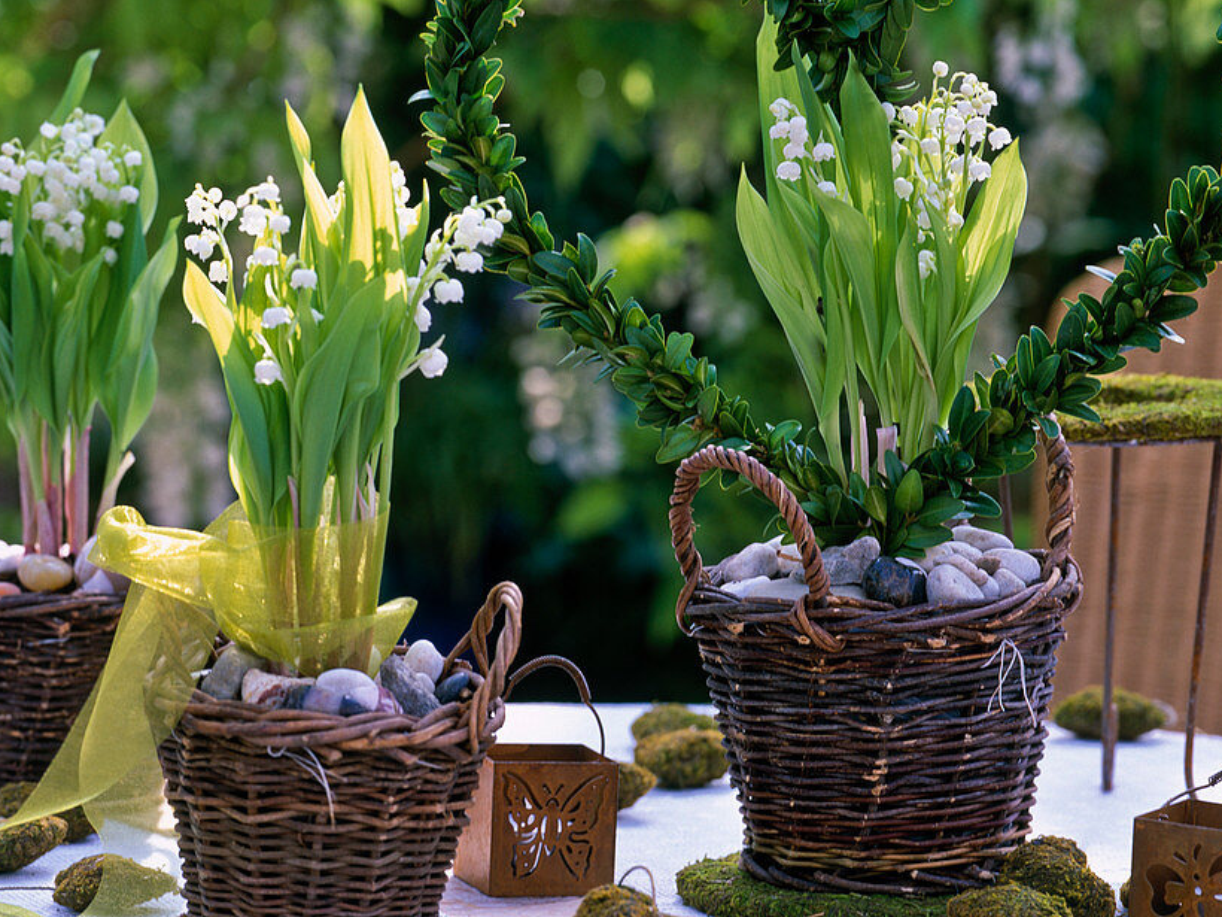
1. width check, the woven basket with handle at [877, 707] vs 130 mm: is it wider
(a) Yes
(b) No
(a) Yes
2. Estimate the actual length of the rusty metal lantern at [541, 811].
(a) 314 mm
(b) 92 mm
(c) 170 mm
(b) 92 mm
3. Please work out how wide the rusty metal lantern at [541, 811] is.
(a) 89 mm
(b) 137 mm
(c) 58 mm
(c) 58 mm
